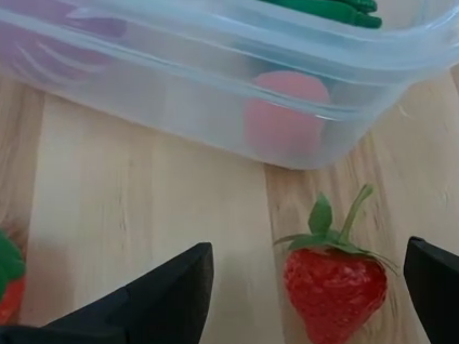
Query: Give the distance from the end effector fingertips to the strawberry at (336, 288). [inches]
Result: 0.5 in.
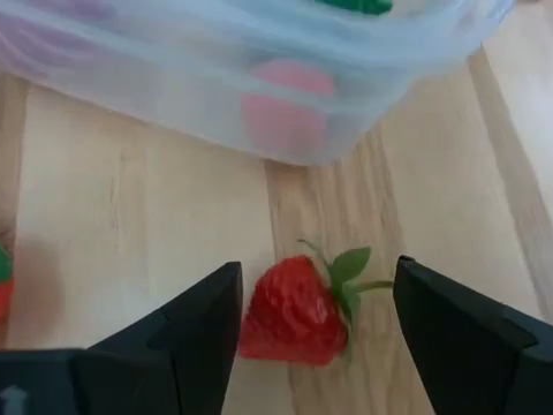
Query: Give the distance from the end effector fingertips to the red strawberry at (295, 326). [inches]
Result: 0.6 in.
